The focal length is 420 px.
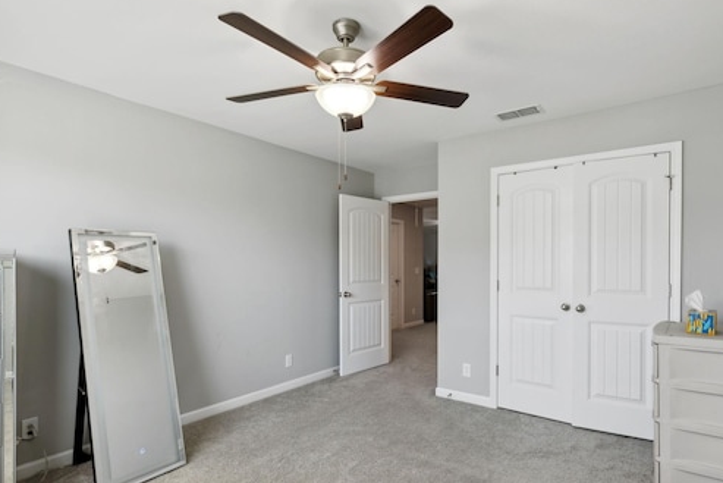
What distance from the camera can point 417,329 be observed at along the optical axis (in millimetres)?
7847

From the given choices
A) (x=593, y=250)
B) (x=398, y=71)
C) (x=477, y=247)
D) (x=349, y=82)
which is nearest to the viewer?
(x=349, y=82)

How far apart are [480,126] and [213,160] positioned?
91.1 inches

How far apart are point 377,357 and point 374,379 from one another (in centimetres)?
54

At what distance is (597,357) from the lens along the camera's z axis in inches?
122

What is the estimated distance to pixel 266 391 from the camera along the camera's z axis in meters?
3.97

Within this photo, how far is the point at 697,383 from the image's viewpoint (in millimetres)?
2088

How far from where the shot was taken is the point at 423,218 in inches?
351

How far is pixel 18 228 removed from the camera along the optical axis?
2.62 meters

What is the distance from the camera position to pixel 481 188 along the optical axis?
3.77 metres

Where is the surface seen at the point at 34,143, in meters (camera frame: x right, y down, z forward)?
(-2.02, -0.60, 2.71)

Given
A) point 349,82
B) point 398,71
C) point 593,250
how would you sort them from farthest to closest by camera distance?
point 593,250, point 398,71, point 349,82

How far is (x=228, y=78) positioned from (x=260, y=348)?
7.84 ft

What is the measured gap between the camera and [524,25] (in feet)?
6.98

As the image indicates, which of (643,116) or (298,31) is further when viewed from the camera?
(643,116)

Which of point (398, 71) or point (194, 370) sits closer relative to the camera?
point (398, 71)

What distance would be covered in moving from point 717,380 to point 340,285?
10.9 ft

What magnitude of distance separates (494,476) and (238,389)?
2340 millimetres

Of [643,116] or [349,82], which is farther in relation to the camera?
[643,116]

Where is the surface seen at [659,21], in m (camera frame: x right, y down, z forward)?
(1.46, -1.07, 2.06)

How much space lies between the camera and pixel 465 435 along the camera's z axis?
3.04m

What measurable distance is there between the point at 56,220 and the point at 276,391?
2.34 metres

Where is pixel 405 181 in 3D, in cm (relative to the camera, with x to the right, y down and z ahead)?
(54, -72, 509)
